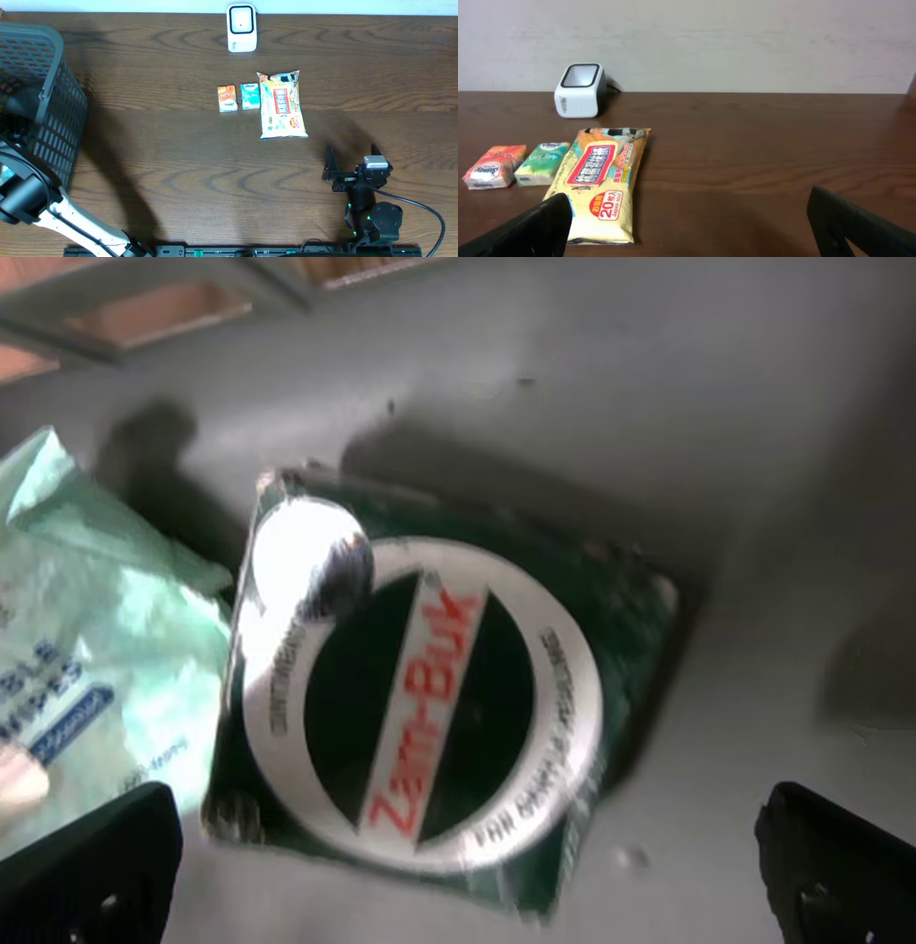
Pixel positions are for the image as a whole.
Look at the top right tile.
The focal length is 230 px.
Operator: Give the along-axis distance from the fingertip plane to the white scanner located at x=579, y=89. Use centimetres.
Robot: 39.0 cm
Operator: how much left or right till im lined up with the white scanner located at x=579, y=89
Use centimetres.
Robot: 21.7 cm to the left
